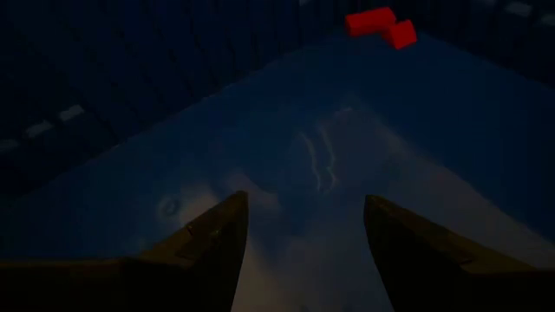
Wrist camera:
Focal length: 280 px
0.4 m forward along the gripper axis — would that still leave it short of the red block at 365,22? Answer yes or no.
no
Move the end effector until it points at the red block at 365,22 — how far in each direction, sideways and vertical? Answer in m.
right: 0.103 m / up: 0.092 m
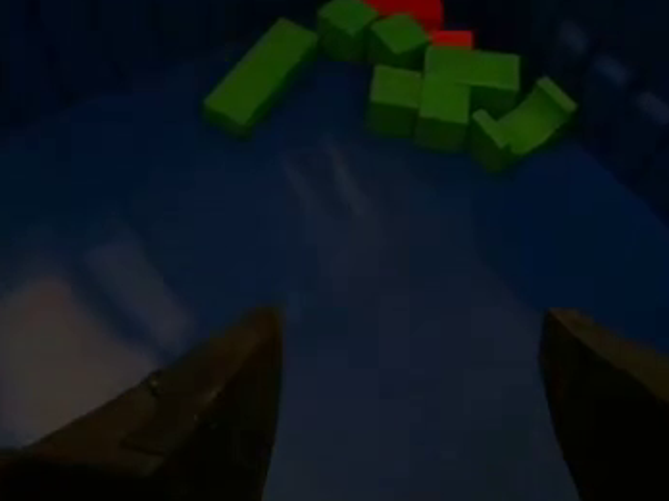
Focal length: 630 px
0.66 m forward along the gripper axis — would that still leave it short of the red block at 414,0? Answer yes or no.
no
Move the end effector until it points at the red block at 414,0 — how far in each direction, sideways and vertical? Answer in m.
right: 0.034 m / up: 0.051 m
